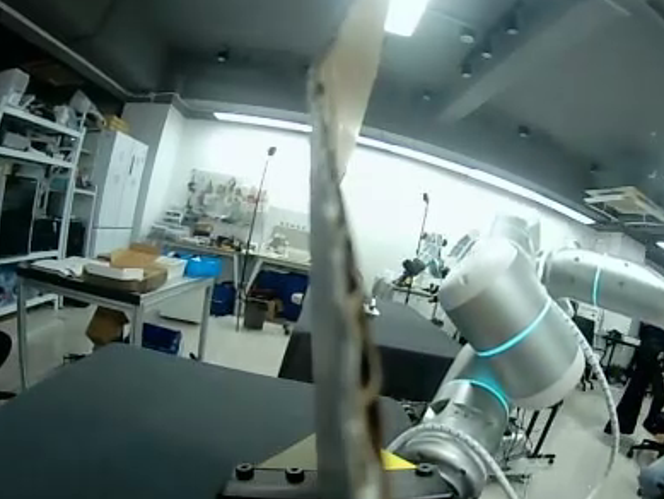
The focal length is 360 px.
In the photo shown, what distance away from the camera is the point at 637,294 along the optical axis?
1.473 ft

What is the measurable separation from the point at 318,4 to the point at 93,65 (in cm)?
250.6

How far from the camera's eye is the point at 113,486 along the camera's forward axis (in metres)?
0.290

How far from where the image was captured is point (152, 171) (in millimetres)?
4103

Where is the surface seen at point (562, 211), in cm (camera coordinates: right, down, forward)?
(365.1, -75.6, 489.5)

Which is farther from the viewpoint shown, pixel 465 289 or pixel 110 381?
pixel 110 381

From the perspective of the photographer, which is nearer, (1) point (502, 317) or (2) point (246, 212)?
(1) point (502, 317)

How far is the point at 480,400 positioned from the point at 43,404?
2.058 ft

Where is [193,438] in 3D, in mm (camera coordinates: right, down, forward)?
(-205, 268, 442)

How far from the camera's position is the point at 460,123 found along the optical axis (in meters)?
4.423

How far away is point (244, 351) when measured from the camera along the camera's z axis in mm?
3064

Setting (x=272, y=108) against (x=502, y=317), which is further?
(x=272, y=108)

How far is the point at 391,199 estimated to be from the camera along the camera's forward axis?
4817mm

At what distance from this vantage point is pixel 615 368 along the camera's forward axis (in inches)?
159.85

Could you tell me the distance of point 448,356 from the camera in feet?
4.026

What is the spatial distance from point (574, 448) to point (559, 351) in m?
2.730

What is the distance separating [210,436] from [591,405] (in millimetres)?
4285
